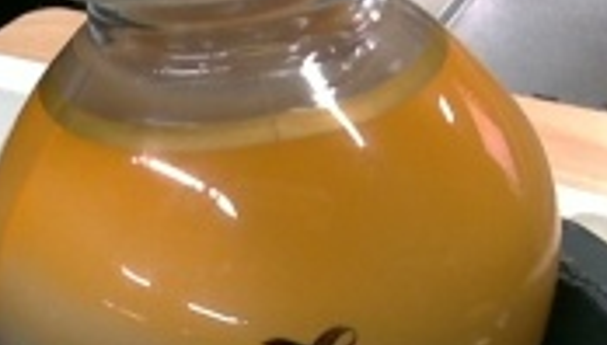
**Question:** If I'm looking through this camera, how far away is the point at (120, 308)? Tell me briefly.
**Answer:** 64 millimeters or so.

**Question:** Could you estimate how far the orange drink bottle @ (259, 284) is from the camera? Tell me briefly.
**Answer:** Maybe 63 millimeters.

**Question:** Is the point at (378, 315) more distant from the camera than 33 millimeters? (yes/no)
**Answer:** yes

**Question:** how far between the orange drink bottle @ (259, 284) and the point at (479, 148)
Tell me briefly.
**Answer:** Close to 25 millimeters.

**Question:** Along the viewing direction, how far away is the point at (8, 249)? Tell me briefly.
**Answer:** I'd estimate 70 millimeters.

**Question:** Judging from the image, how far is the point at (120, 308) from the point at (8, 249)? Tell me briefly.
**Answer:** They're about 15 millimeters apart.

**Question:** Checking: how far is the point at (556, 5) from my camera right now? Tell me briefly.
**Answer:** The depth is 2019 millimeters.

**Question:** Say how far the point at (148, 162) is from the point at (556, 5). Tell me briefly.
**Answer:** They're about 2094 millimeters apart.

